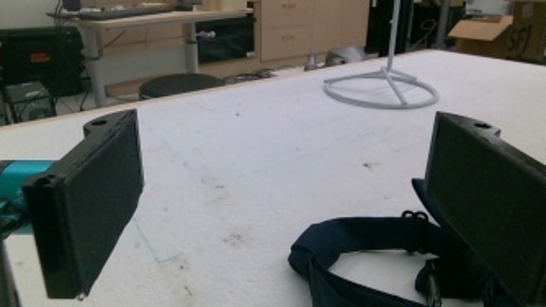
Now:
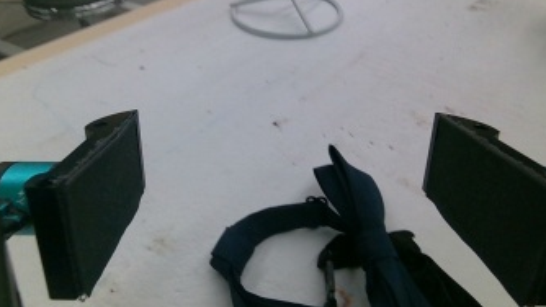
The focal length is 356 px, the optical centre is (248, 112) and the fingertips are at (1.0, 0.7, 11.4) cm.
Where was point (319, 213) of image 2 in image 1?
[419, 231]
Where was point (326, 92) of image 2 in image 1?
[421, 148]
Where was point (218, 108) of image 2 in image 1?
[307, 148]
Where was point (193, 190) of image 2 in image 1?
[276, 203]
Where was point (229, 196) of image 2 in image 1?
[314, 213]
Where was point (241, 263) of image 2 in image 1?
[325, 262]
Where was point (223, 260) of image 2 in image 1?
[304, 250]
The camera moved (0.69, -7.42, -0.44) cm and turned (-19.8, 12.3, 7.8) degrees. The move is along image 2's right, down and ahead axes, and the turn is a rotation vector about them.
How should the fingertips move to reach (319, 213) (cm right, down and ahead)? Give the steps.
Same point in image 1: (419, 231)
Lens distortion: small
Without the rotation = (419, 231) rotated by (19.8, -12.3, -7.8) degrees = (332, 83)
Shift in y = 83 - 213 = -130 px
Pixels from centre = 83 - 112 = -29 px
Depth = (focal length * move down - pixels from centre * move ahead) / shift = (356 * (-7.42) - (-29) * (-0.44)) / (-130) = (-2641.52 - 12.76) / (-130) = -2654.28 / (-130) = 20.4 cm
Right of the camera = (x - centre x) * depth / focal length = (319 - 248) * 20.4 / 356 = 4.1 cm
Down from the camera = (y - centre y) * depth / focal length = (213 - 112) * 20.4 / 356 = 5.8 cm
Offset = (right, down, depth) - fingertips = (4.1, 5.8, 20.4) - (1.0, 0.7, 11.4) = (3.1, 5.1, 9.0) cm
Between the fingers? no
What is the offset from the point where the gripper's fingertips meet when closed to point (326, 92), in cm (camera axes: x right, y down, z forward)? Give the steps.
Same point in image 1: (421, 148)
Lens distortion: small
Without the rotation = (421, 148) rotated by (19.8, -12.3, -7.8) degrees = (333, 7)
Shift in y = 7 - 92 = -85 px
Pixels from centre = 7 - 112 = -105 px
Depth = (focal length * move down - pixels from centre * move ahead) / shift = (356 * (-7.42) - (-105) * (-0.44)) / (-85) = (-2641.52 - 46.2) / (-85) = -2687.72 / (-85) = 31.6 cm
Right of the camera = (x - centre x) * depth / focal length = (326 - 248) * 31.6 / 356 = 6.9 cm
Down from the camera = (y - centre y) * depth / focal length = (92 - 112) * 31.6 / 356 = -1.8 cm
Offset = (right, down, depth) - fingertips = (6.9, -1.8, 31.6) - (1.0, 0.7, 11.4) = (5.9, -2.5, 20.2) cm
Between the fingers? no
